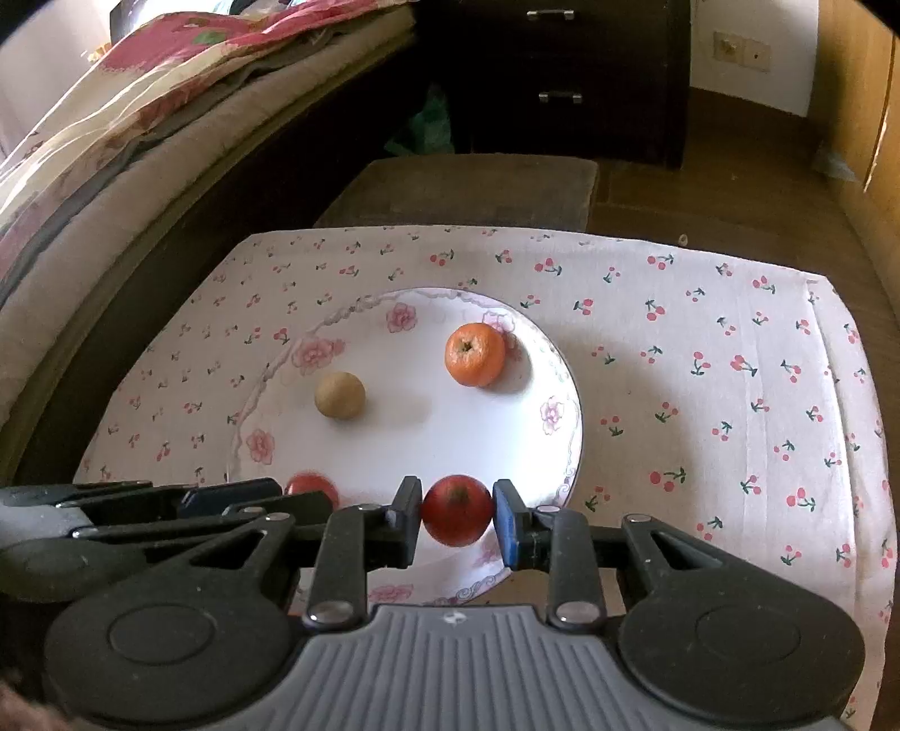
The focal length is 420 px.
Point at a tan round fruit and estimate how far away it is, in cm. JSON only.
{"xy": [338, 392], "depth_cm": 22.8}
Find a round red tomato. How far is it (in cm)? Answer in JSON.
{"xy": [457, 506], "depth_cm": 12.9}
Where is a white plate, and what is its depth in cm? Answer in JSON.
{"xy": [429, 427], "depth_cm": 22.8}
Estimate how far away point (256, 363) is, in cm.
29.3
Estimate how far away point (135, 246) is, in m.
0.317
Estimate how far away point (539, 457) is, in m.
0.194
